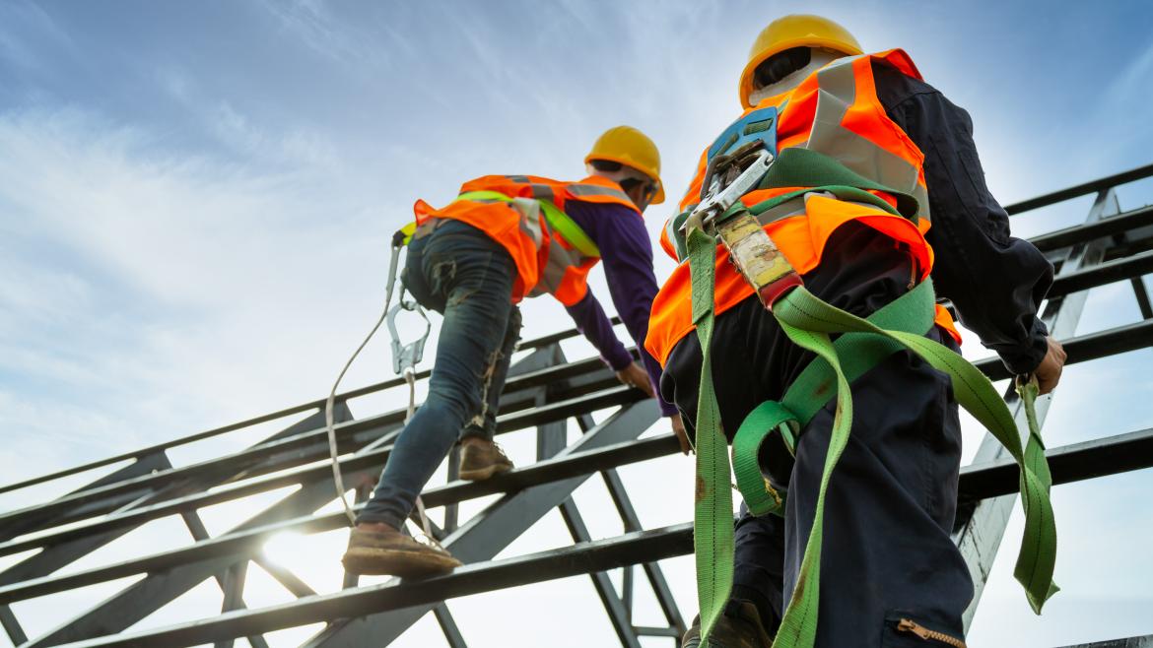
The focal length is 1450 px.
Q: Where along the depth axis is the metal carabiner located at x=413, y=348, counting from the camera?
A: It's about 4160 millimeters away.
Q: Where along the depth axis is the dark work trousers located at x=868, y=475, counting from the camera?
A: It's about 2148 millimeters away.
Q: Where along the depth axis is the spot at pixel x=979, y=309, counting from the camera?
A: It's about 2576 millimeters away.
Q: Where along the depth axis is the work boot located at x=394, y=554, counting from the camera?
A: It's about 3358 millimeters away.
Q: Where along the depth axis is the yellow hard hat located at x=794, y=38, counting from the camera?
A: It's about 2924 millimeters away.
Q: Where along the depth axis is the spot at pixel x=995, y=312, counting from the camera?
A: It's about 2569 millimeters away.
